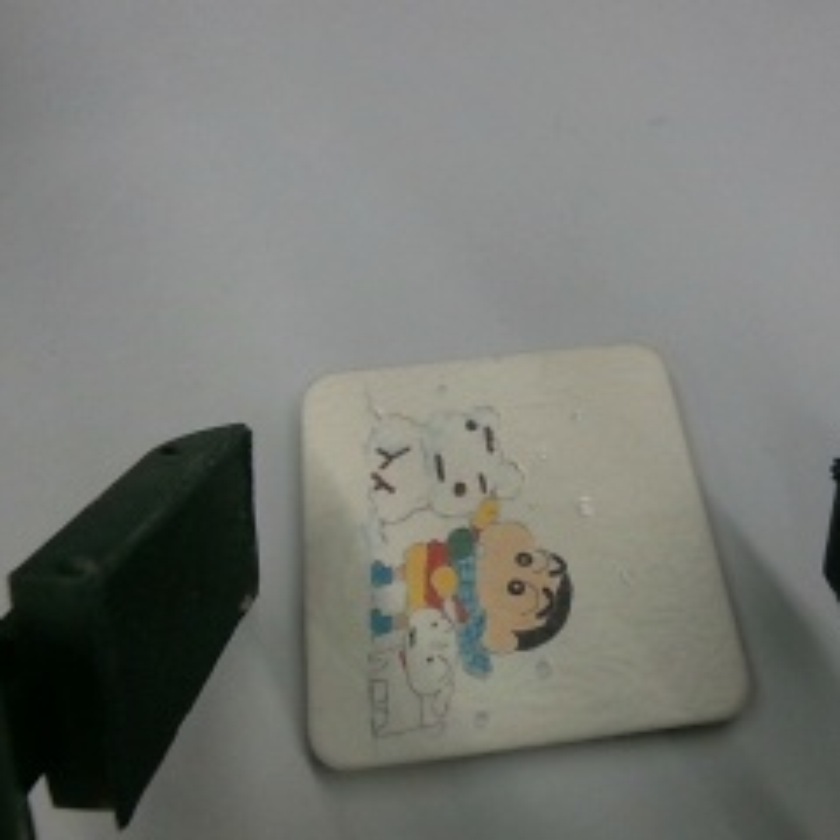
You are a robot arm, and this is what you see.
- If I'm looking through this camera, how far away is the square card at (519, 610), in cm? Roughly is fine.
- 10 cm.
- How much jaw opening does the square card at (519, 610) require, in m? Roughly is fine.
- 0.06 m.
